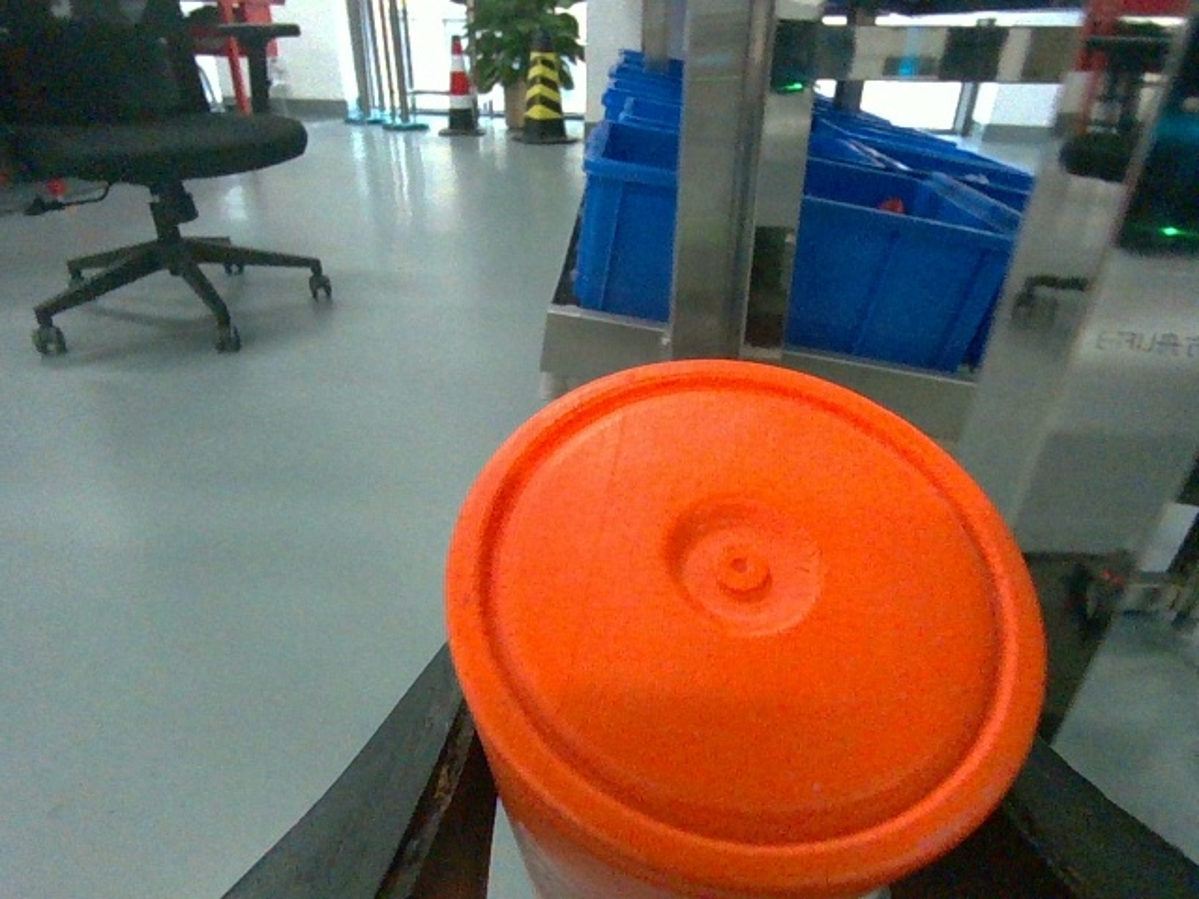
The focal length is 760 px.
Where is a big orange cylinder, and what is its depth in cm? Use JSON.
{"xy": [746, 641], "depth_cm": 6.4}
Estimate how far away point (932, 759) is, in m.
0.061
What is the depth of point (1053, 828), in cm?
6.4
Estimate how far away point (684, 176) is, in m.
0.671
